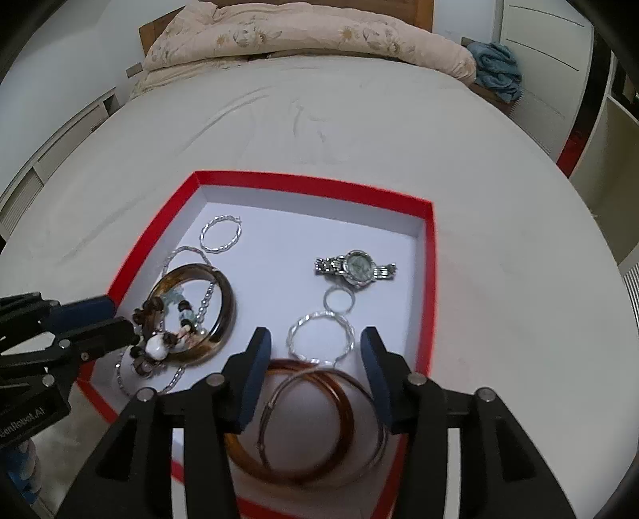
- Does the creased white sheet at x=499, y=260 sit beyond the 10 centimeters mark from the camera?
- yes
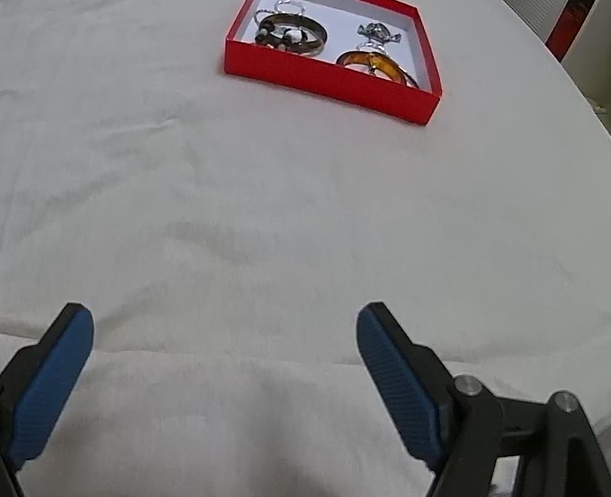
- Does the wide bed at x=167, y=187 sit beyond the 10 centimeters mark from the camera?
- yes
